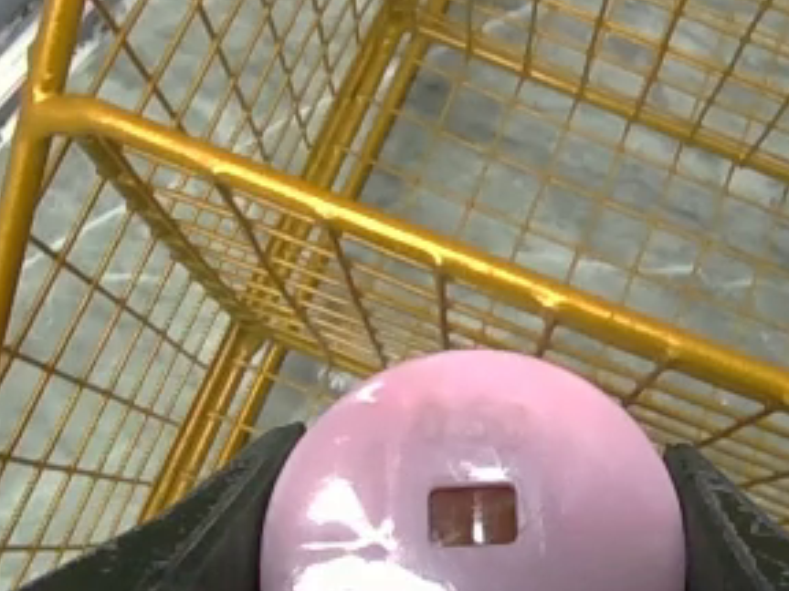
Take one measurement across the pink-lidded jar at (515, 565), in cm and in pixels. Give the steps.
Physical size ≈ 4.8 cm
Edges: (261, 565), (683, 565)
Apparent size = 683 − 261 = 422 px
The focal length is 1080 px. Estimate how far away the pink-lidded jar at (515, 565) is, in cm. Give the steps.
Depth = focal length × physical size / apparent size = 1080 × 4.8 / 422 = 12.3 cm
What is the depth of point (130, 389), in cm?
26.2
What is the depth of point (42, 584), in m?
0.094
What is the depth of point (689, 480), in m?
0.130
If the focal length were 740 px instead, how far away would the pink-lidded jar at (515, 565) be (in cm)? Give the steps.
Depth = focal length × physical size / apparent size = 740 × 4.8 / 422 = 8.4 cm
